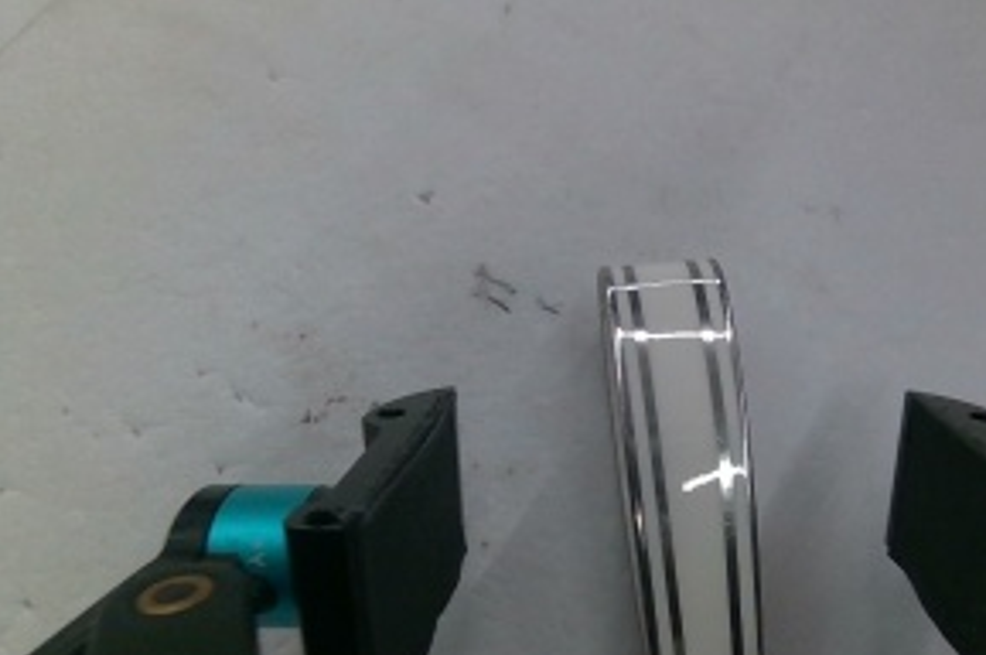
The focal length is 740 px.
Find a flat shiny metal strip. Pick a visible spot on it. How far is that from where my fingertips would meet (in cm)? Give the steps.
Where the fingertips would meet: at (670, 454), depth: about 11.4 cm
Flat shiny metal strip: at (690, 523), depth: about 9.3 cm
Ahead = object depth - fingertip depth = 9.3 - 11.4 = -2.1 cm
Right of the fingertips: about 0.1 cm
Down from the fingertips: about 0.7 cm
Straight-line distance = sqrt(ahead^2 + right^2 + down^2) = sqrt((-2.1)^2 + 0.1^2 + 0.7^2) = 2.2 cm
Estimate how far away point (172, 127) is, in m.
0.129
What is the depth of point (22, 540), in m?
0.109
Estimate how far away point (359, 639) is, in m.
0.067
